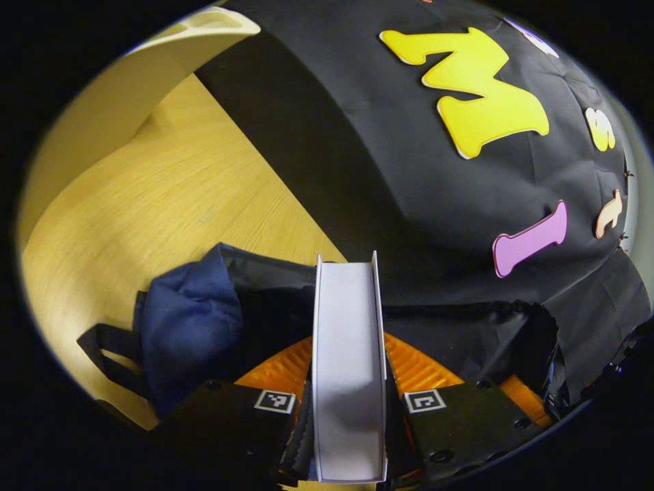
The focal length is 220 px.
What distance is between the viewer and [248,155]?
0.338m

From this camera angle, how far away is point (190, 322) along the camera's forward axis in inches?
5.11

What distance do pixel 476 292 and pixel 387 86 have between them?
1.913ft

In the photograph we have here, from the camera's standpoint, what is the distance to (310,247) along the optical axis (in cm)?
41.5

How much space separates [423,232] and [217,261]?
388mm

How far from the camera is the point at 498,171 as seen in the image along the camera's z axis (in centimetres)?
31.4

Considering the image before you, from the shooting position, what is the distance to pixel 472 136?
29.1 cm

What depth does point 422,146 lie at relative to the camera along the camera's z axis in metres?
0.325

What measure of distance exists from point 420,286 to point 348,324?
0.462 meters

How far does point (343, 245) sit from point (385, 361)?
1.275ft

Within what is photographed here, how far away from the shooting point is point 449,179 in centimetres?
35.0

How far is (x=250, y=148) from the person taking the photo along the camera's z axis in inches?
13.72

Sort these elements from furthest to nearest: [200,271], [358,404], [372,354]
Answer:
1. [200,271]
2. [372,354]
3. [358,404]

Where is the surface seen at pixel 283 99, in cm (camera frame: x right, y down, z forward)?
(-8.4, -28.7, 29.1)

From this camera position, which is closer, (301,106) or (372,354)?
(372,354)

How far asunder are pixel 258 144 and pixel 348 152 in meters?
0.173

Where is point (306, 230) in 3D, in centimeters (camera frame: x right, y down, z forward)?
(-4.1, -3.4, 42.4)

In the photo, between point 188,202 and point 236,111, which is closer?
point 188,202

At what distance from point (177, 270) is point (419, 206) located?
0.402m

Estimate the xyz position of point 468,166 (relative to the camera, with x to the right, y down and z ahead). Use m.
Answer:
(0.270, -0.179, 0.327)

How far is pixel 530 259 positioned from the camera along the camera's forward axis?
14.71 inches

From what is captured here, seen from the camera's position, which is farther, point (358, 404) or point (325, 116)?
point (325, 116)

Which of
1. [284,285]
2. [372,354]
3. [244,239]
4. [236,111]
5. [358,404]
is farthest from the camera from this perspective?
[236,111]
